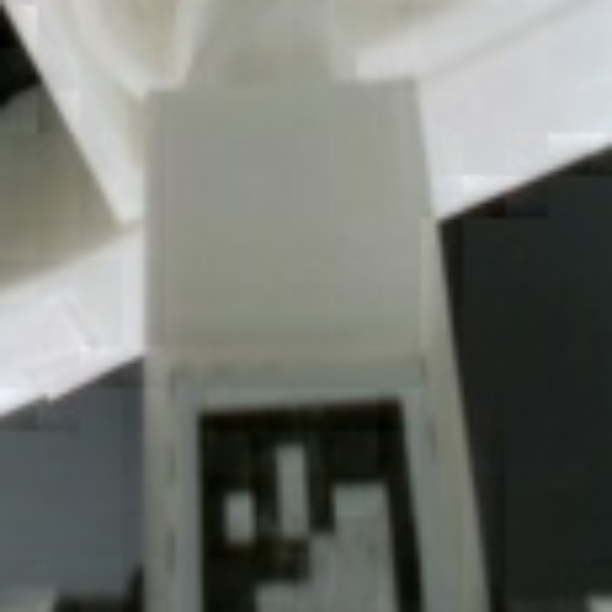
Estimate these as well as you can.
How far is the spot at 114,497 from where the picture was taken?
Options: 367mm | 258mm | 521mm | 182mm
258mm
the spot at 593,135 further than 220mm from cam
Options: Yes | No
No
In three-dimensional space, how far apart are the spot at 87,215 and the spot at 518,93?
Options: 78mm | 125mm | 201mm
78mm
